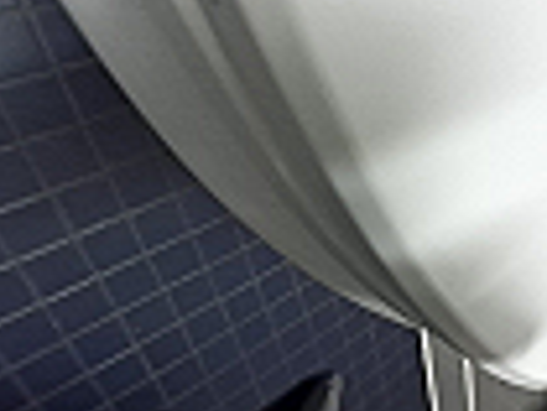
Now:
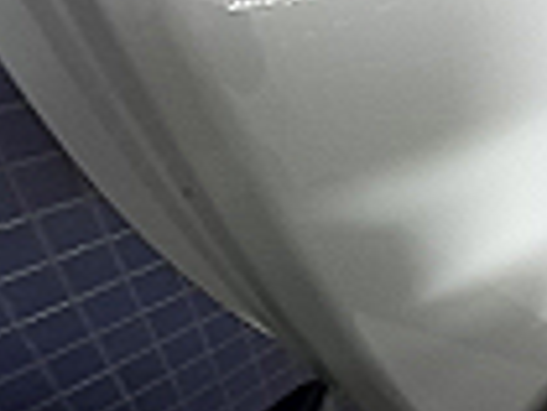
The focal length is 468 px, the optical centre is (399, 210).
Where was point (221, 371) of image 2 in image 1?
[243, 350]
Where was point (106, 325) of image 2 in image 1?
[126, 303]
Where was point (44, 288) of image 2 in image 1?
[65, 266]
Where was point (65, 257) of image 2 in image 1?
[81, 236]
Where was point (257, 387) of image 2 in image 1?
[280, 365]
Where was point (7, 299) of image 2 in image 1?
[30, 277]
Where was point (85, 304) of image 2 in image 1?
[106, 282]
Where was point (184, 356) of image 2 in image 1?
[207, 334]
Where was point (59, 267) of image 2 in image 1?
[79, 246]
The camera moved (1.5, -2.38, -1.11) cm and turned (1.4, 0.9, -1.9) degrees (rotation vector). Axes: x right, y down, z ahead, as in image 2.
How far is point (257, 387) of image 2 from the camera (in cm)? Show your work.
Match in image 1: (280, 365)
Lens distortion: small
With the camera's turn undone = (280, 365) rotated by (-1.4, -0.9, 1.9) degrees = (266, 374)
Shift in y = 374 - 387 = -13 px
Pixels from centre = 374 - 210 = 164 px
Depth = (focal length * move down - pixels from centre * move ahead) / shift = (468 * (-2.38) - 164 * (-1.11)) / (-13) = (-1113.84 - (-182.04)) / (-13) = -931.8 / (-13) = 71.7 cm
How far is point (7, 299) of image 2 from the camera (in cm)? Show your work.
Match in image 1: (30, 277)
Lens distortion: small
With the camera's turn undone = (30, 277) rotated by (-1.4, -0.9, 1.9) degrees = (14, 277)
Shift in y = 277 - 299 = -22 px
Pixels from centre = 277 - 210 = 67 px
Depth = (focal length * move down - pixels from centre * move ahead) / shift = (468 * (-2.38) - 67 * (-1.11)) / (-22) = (-1113.84 - (-74.37)) / (-22) = -1039.47 / (-22) = 47.2 cm
